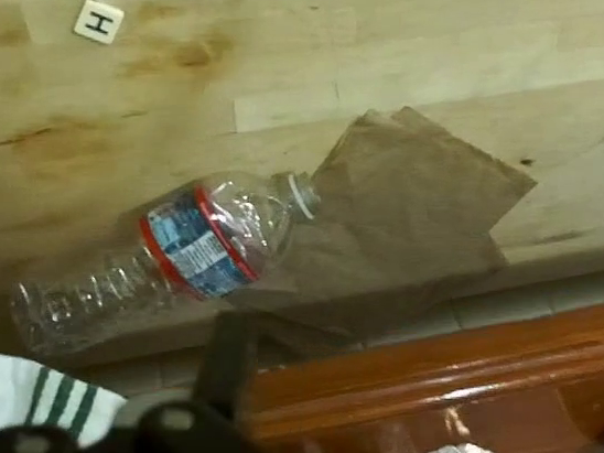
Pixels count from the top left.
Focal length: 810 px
Prompt: What is the distance between the camera and the ledge at (x=554, y=425)? Use inches.
Response: ~18.1 inches

Prompt: Camera distance of the spot at (x=456, y=69)? Use inches.
Response: ~18.4 inches

Prompt: Depth reading at the spot at (x=28, y=161)? Use inches.
Response: ~17.6 inches

Prompt: How far back from the lens is the spot at (x=326, y=28)? Use inches.
Response: ~17.0 inches

Prompt: Which one is closer to the lens, the spot at (x=556, y=159) or the spot at (x=581, y=327), in this image?
Response: the spot at (x=581, y=327)

Prompt: what is distance of the spot at (x=84, y=247) to the camera
Use inches.
Response: ~19.6 inches

Prompt: Checking: how far is the spot at (x=472, y=425) from my camera right now? Use inches.
Response: ~17.4 inches

Prompt: dist the ledge at (x=554, y=425) to the spot at (x=326, y=28)? Use inches.
Response: ~10.2 inches

